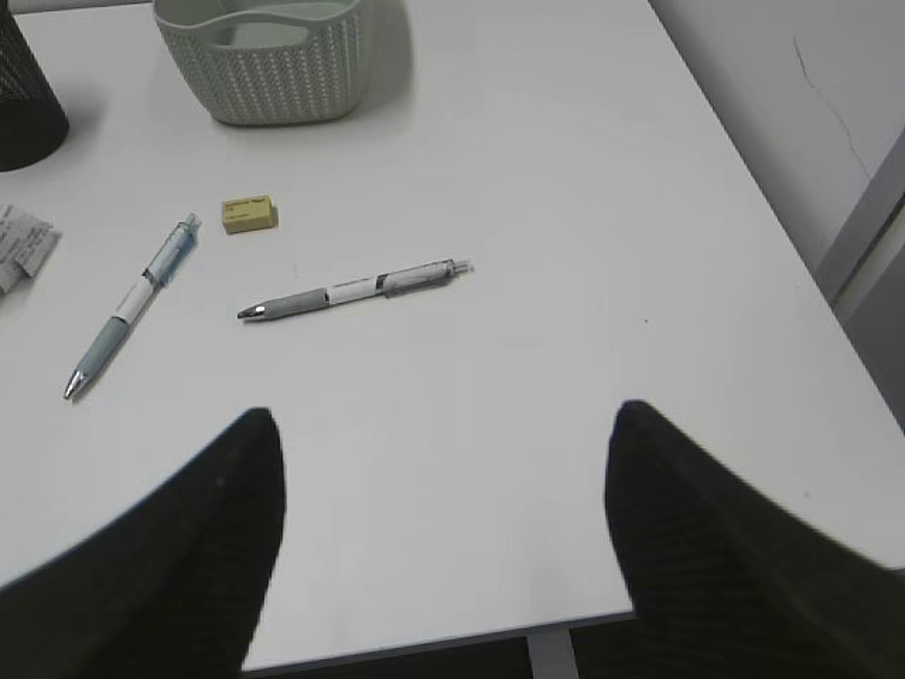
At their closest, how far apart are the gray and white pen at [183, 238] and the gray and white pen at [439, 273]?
Roughly 0.057 m
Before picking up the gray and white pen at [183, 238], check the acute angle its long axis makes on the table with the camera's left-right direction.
Roughly 74°
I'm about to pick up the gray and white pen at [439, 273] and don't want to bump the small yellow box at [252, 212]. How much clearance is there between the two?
Roughly 0.069 m
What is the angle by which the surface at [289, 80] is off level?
Roughly 80°
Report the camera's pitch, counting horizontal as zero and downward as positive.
Roughly 55°
